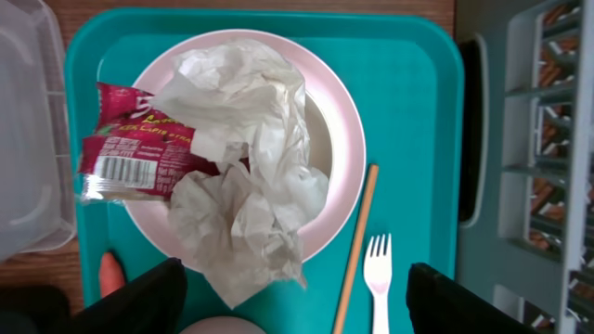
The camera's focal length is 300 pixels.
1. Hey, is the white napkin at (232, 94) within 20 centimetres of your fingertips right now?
Yes.
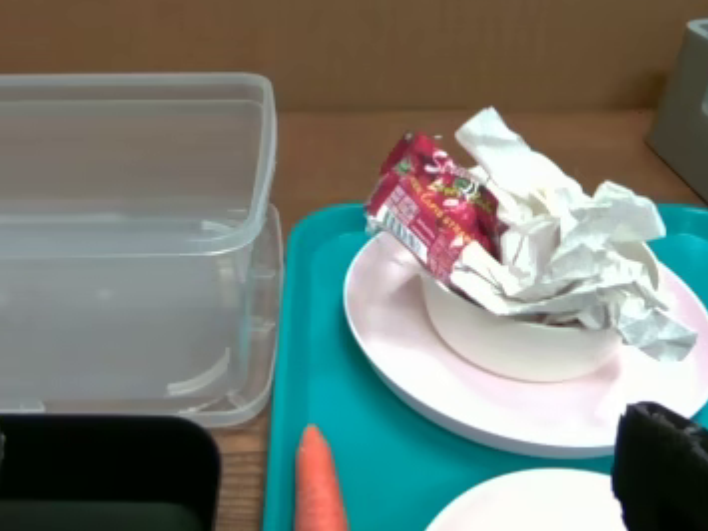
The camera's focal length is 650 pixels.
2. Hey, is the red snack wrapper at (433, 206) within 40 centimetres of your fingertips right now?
Yes.
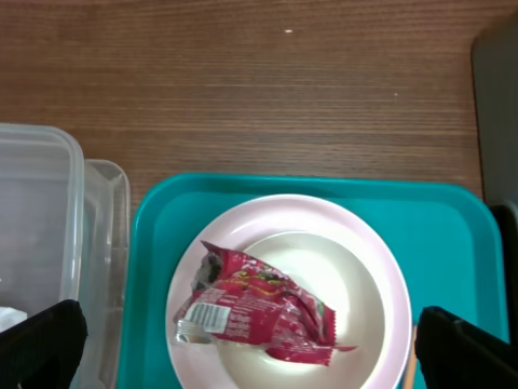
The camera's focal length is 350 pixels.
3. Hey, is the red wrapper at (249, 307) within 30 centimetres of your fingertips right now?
Yes.
